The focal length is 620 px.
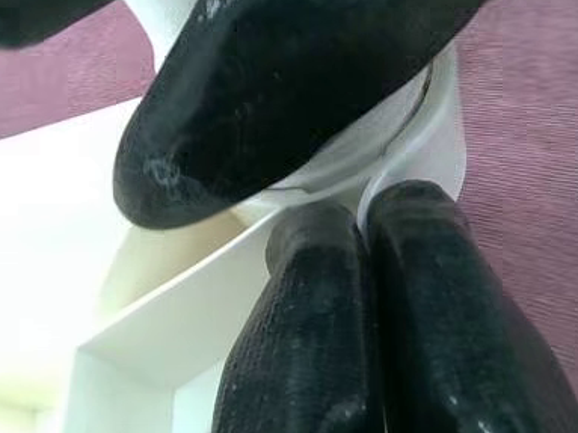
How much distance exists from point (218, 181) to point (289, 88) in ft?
0.043

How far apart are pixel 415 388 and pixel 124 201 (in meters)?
0.041

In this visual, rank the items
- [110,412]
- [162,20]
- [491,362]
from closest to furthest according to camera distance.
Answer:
[491,362] < [162,20] < [110,412]

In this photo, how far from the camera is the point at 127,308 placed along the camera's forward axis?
133mm

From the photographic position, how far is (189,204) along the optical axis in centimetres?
7.1

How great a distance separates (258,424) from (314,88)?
0.112 ft

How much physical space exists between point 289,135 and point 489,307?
28 millimetres

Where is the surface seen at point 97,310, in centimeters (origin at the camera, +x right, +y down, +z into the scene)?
(-4.4, 2.2, 14.7)

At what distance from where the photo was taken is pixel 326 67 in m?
0.064

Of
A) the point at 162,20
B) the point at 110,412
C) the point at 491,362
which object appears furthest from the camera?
the point at 110,412

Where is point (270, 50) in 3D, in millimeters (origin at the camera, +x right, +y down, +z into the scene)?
(-2, -17, 63)

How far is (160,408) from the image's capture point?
0.161 metres

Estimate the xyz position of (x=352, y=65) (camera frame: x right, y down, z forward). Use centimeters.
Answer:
(0.7, -1.6, 6.4)

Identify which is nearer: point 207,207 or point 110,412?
point 207,207

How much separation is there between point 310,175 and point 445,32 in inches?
1.48

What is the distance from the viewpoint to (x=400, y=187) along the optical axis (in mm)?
92

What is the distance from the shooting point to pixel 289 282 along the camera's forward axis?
69 mm

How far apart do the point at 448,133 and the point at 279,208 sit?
35mm

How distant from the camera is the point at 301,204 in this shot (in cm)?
9.7

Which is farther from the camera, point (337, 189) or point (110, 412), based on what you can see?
point (110, 412)

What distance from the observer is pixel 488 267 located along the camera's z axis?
70 millimetres

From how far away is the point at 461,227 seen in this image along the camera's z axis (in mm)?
78
